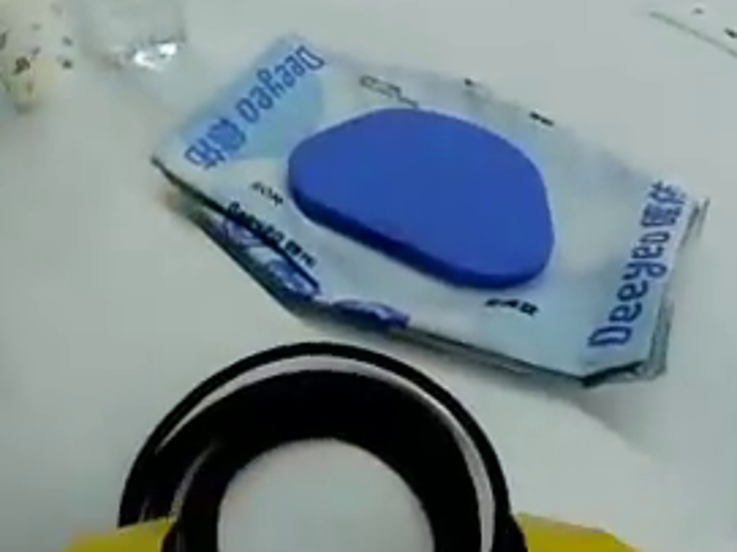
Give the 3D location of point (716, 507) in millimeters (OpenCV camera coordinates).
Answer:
(107, 70, 143)

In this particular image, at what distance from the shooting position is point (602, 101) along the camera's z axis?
0.269 meters

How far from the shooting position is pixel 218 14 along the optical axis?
0.354 metres

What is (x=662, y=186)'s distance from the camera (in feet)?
0.675

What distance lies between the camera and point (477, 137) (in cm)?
22.8

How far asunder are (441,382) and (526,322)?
0.107ft

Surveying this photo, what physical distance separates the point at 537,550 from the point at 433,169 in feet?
0.513

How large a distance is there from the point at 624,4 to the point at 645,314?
0.290 metres

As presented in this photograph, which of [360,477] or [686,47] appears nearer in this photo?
[360,477]

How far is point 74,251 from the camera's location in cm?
22.3

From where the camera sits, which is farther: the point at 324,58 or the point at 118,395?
the point at 324,58

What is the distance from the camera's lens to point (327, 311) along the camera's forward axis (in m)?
0.196

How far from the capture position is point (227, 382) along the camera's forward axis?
0.561 ft

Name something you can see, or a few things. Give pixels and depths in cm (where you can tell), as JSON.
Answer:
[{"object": "coiled black cable", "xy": [327, 539]}, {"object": "blue oval lid", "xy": [428, 199], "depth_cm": 21.0}, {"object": "paper cup", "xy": [23, 31], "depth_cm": 26.1}]

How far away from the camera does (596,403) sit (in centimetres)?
16.9

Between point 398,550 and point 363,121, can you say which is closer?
point 398,550

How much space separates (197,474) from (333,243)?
95mm

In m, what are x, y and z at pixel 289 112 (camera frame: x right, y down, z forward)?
(-0.035, -0.073, 0.250)
